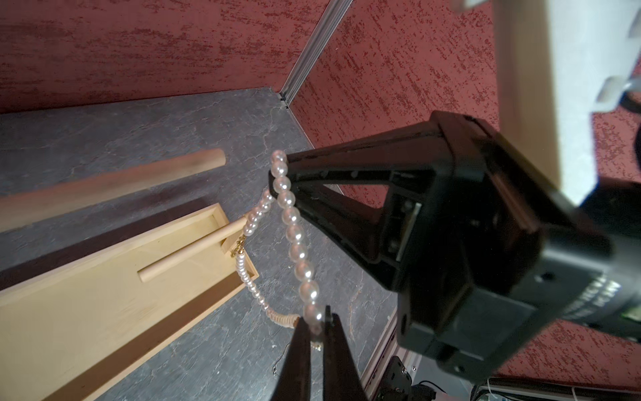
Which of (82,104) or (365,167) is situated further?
(82,104)

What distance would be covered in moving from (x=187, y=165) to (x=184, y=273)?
9.90 inches

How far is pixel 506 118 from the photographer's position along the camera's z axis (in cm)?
8.6

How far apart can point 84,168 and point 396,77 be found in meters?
0.632

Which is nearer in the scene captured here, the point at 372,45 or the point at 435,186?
the point at 435,186

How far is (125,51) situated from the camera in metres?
0.372

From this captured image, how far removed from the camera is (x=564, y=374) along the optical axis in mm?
534

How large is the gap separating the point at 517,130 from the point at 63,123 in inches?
22.52

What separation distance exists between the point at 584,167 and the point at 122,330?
1.514ft

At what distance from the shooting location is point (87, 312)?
300mm

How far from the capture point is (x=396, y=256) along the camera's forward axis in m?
0.100

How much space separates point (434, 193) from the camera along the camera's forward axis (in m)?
0.078

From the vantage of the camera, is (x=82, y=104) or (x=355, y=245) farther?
(x=82, y=104)

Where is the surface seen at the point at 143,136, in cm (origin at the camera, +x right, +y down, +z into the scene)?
(-33.3, -11.2, 42.9)

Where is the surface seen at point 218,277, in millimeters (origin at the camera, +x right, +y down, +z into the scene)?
(-179, 131, 406)

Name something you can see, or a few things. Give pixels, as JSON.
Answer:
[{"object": "white pearl necklace", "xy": [293, 223]}]

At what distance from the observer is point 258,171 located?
54.7 cm

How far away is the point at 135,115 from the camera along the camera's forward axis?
43.5 centimetres
